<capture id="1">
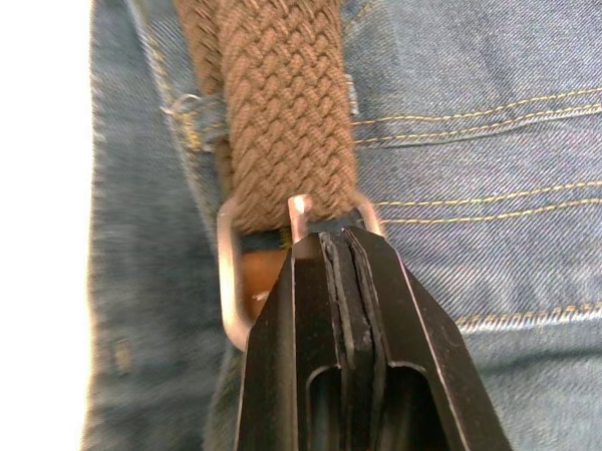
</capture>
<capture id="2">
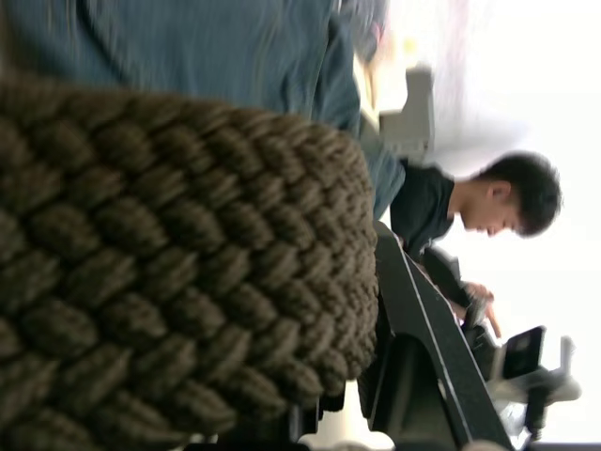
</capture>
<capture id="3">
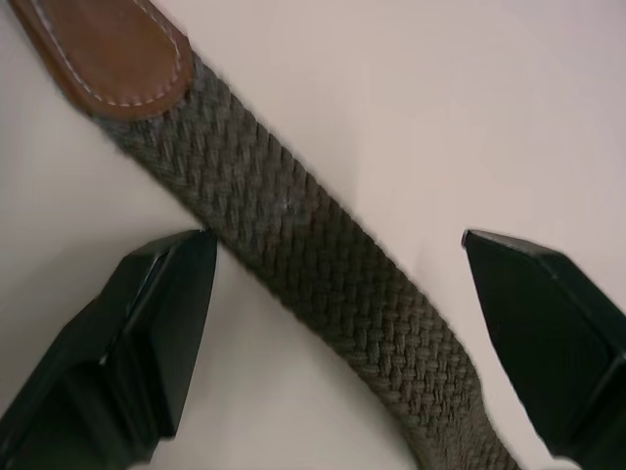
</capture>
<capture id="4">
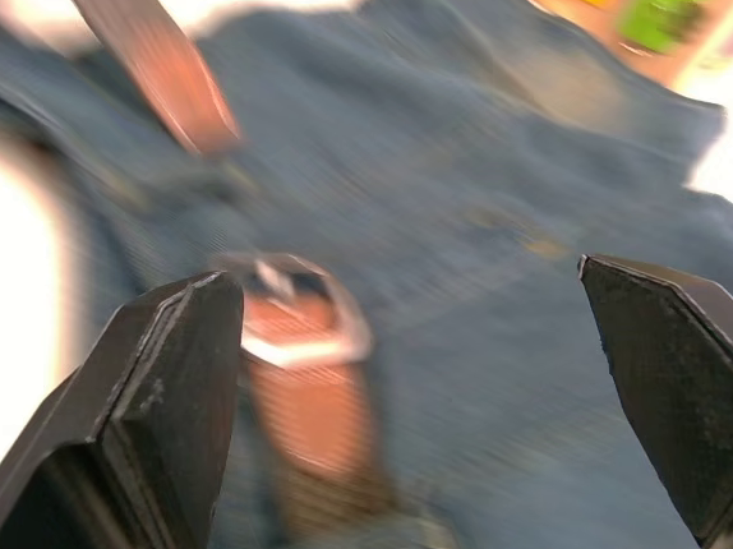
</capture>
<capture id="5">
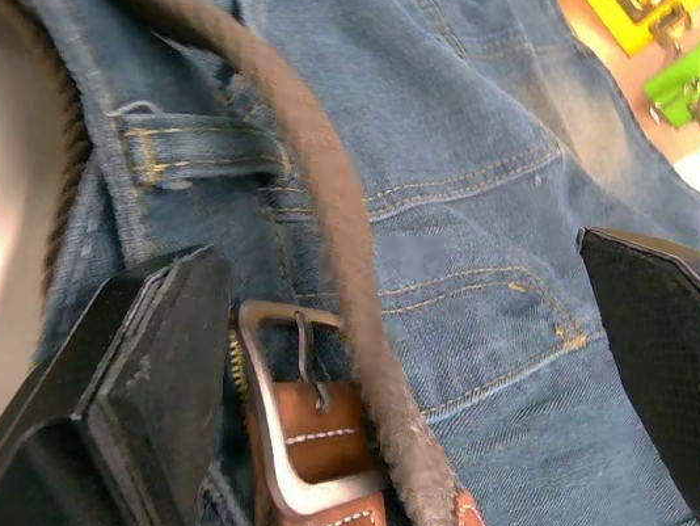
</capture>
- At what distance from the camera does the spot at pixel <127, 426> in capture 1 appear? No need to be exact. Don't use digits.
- ten centimetres
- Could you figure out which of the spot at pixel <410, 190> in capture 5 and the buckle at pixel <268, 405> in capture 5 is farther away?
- the spot at pixel <410, 190> in capture 5
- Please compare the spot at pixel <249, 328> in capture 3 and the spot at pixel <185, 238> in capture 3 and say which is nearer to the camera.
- the spot at pixel <185, 238> in capture 3
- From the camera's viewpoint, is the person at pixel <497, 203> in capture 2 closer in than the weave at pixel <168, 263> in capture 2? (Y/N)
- N
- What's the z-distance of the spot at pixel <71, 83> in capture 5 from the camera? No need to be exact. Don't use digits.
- ten centimetres
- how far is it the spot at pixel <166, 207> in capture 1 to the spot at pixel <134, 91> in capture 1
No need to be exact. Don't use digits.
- four centimetres
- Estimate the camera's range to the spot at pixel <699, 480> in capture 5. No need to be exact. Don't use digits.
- seven centimetres
